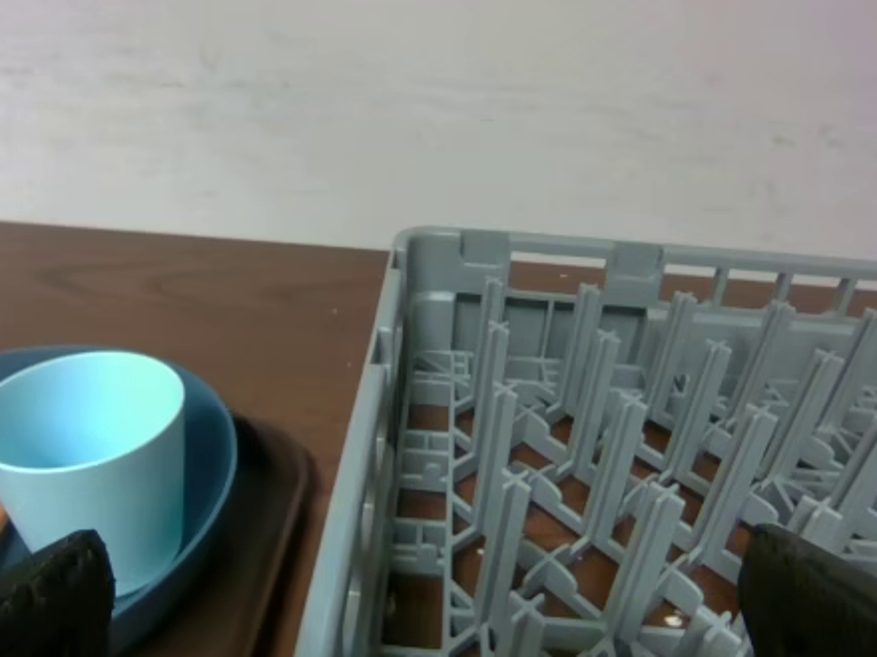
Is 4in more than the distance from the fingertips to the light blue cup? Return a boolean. False
